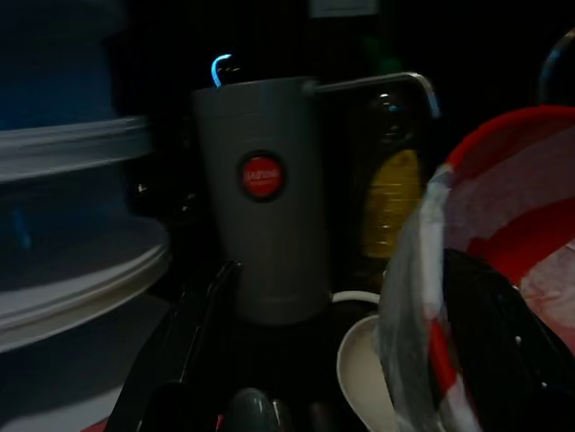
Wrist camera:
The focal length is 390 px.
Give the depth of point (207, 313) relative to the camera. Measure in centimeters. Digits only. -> 8.0
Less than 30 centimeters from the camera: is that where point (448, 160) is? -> yes
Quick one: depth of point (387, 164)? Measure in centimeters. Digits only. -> 44.0
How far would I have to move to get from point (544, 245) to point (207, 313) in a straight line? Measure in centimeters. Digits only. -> 13.2
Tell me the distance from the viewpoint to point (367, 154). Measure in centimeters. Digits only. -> 42.6
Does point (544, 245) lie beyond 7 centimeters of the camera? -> yes
